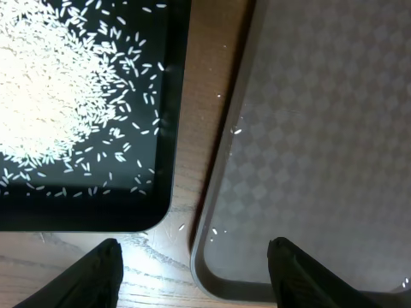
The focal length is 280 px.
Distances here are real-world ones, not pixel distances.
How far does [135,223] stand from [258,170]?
0.115m

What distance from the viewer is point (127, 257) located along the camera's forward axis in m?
0.239

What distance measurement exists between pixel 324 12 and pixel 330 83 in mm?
58

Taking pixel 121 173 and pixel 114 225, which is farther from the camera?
pixel 121 173

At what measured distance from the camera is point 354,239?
0.293 meters

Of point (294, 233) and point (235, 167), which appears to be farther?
point (294, 233)

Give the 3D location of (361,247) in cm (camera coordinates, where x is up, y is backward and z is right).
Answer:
(-9.9, -29.7, 16.3)

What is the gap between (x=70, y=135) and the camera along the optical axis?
20.4cm

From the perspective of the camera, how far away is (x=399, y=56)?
0.844 feet

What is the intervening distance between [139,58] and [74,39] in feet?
0.152

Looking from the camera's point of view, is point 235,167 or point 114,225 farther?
point 235,167

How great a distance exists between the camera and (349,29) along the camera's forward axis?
0.240m

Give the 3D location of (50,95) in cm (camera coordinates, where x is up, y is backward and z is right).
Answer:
(4.2, -19.4, -11.1)

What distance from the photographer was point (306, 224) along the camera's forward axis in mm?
274

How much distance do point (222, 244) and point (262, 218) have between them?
0.143ft

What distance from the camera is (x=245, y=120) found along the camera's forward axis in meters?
0.235

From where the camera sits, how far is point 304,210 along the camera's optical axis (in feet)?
0.887
